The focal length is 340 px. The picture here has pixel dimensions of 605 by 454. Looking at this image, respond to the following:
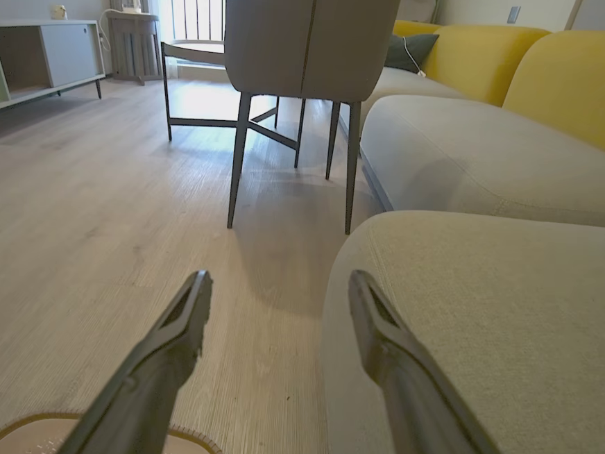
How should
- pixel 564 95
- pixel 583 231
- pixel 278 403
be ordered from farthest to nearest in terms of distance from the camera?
pixel 564 95 → pixel 278 403 → pixel 583 231

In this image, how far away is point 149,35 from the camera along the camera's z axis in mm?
3133

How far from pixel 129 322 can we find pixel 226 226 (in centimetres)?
45.4

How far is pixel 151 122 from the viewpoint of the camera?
206.2cm

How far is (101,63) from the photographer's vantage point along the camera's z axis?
241.9cm

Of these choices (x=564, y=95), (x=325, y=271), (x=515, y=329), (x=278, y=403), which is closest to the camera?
(x=515, y=329)

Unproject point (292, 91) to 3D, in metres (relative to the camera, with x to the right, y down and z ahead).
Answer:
(-0.027, -0.361, 0.919)

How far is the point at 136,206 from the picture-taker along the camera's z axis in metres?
1.159

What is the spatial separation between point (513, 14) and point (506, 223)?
7.626ft

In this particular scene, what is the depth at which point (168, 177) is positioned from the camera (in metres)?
1.388

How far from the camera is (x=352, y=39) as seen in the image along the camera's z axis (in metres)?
0.840

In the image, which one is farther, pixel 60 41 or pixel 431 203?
pixel 60 41

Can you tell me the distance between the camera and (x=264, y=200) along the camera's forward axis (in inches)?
50.73

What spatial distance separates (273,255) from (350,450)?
660 mm

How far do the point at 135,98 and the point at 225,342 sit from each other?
2560 mm

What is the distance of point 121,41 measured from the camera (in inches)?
121.84

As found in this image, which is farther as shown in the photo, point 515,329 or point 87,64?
point 87,64

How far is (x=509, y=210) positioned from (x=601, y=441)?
489 millimetres

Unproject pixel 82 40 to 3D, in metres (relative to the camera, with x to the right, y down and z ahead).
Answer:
(-1.460, -1.238, 2.148)

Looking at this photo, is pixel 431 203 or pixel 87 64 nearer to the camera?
pixel 431 203

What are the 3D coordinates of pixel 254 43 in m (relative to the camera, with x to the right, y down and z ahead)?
(-0.118, -0.455, 0.841)

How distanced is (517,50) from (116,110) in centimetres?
234.5

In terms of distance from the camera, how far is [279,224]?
1144mm
